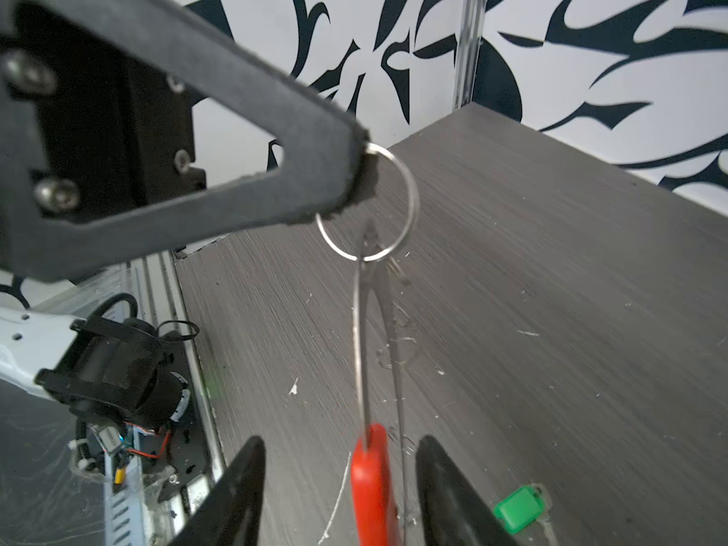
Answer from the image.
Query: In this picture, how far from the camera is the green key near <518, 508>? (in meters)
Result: Around 0.286 m.
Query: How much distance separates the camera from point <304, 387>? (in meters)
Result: Around 0.373 m.
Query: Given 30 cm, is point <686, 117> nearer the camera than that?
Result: No.
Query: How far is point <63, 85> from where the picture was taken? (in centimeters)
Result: Around 5.8 cm.
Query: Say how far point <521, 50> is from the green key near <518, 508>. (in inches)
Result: Around 27.6 in.
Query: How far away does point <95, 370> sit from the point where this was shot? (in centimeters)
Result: Around 26.0 cm.
